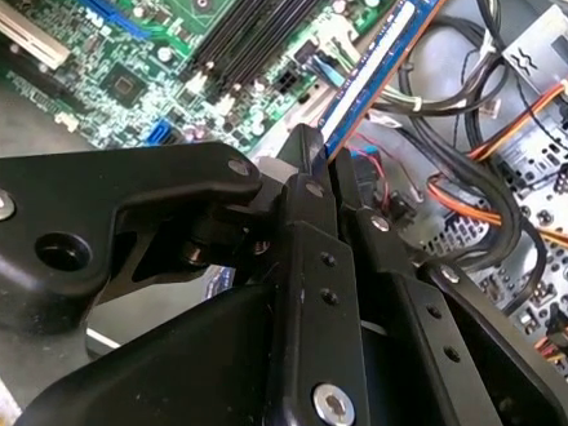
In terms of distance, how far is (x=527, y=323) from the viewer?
0.909 ft

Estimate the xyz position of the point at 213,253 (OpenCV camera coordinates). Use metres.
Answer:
(-0.015, 0.008, 0.109)

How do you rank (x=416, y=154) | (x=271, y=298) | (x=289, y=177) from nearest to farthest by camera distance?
1. (x=271, y=298)
2. (x=289, y=177)
3. (x=416, y=154)

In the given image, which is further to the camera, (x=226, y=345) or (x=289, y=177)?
(x=289, y=177)

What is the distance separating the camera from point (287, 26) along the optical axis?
0.934ft

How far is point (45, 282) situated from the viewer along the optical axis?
0.216 feet

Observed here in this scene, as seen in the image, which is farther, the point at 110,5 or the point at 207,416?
the point at 110,5

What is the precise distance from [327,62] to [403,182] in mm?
105

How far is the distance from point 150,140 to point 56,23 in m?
0.085

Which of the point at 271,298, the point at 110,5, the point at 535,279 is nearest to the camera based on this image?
the point at 271,298

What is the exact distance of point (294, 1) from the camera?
278 millimetres

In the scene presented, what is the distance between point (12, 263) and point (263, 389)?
37 millimetres

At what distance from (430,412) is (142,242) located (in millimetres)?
56

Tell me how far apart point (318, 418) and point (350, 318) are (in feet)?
0.072

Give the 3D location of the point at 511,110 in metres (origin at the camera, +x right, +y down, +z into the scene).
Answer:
(0.147, -0.066, 0.321)

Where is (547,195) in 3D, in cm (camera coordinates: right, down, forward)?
(16.5, -1.1, 31.5)

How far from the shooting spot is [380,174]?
0.984 feet

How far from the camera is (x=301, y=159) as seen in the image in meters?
0.140

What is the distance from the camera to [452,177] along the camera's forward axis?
33.5 cm

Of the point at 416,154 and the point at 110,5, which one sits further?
the point at 416,154

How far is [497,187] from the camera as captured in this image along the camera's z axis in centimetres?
27.0

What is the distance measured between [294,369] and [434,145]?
0.818 ft

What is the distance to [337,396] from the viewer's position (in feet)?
0.218
